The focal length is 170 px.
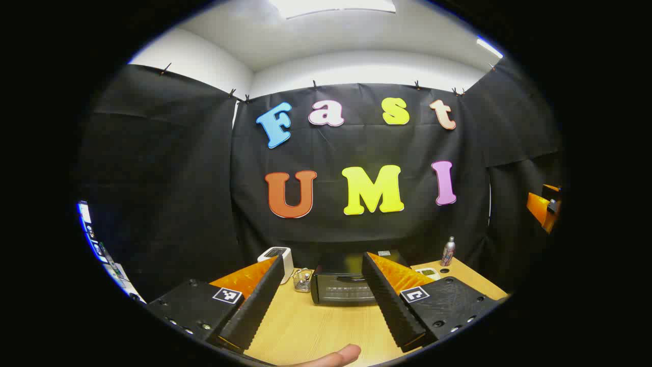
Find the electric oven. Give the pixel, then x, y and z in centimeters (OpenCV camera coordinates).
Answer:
(340,286), at (5.2, 35.4, 41.7)

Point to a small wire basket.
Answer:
[303, 280]

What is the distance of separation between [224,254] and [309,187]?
0.670m

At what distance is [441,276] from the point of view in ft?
1.556

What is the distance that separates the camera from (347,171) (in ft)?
2.839

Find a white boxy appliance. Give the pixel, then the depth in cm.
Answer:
(287, 261), 64.6 cm

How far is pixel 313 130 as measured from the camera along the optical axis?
908 mm

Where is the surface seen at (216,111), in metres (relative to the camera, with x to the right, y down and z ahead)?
(-0.672, -0.529, 0.749)

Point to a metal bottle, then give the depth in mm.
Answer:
(447, 251), 531 mm

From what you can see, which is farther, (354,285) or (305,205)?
(305,205)

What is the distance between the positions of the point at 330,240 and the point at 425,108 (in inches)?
45.20

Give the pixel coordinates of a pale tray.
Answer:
[427,273]

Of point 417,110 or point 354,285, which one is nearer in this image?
point 354,285

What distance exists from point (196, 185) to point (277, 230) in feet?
1.737

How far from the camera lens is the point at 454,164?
2.506 feet

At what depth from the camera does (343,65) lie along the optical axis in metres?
0.978

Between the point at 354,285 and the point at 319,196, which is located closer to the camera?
the point at 354,285

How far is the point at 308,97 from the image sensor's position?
0.935 m

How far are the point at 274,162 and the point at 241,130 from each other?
374 mm

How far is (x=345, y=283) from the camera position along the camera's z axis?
0.419 metres

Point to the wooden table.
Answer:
(310, 326)

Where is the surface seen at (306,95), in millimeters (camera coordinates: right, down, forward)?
(-119, -703, 938)

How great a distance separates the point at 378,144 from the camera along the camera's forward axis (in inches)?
34.15
